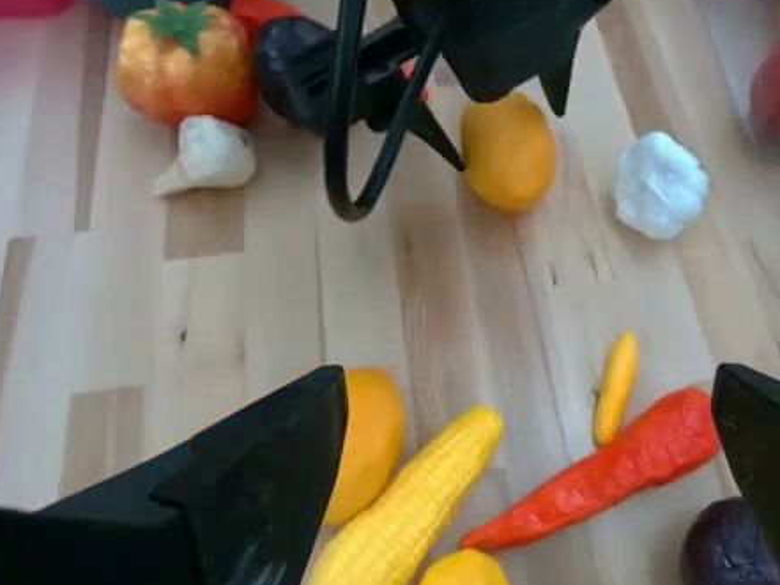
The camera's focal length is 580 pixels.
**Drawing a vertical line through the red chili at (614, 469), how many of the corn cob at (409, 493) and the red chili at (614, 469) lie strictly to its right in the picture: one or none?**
None

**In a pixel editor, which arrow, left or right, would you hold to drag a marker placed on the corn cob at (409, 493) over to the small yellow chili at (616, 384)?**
Right

